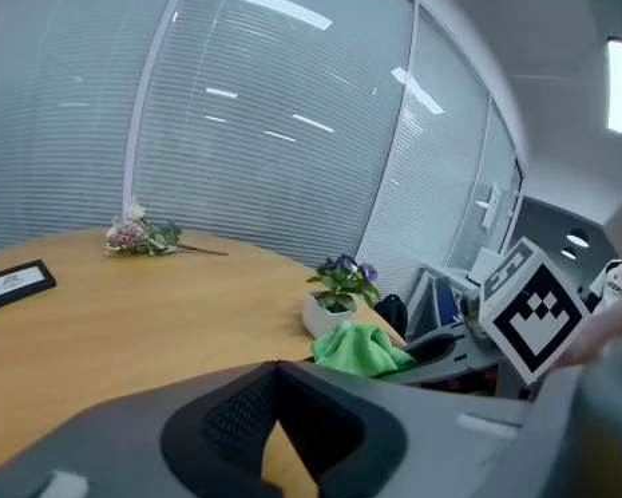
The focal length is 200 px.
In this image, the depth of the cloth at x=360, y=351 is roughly 0.184 metres.
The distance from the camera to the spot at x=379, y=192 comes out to 1.046 metres.
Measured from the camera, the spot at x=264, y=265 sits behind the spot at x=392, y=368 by 0.391 metres.
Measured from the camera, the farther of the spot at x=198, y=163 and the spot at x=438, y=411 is the spot at x=198, y=163.
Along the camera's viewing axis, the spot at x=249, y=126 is 0.671 metres out.
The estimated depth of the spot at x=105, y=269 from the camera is 0.280 metres.
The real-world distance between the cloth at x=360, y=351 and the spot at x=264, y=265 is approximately 0.429 metres.
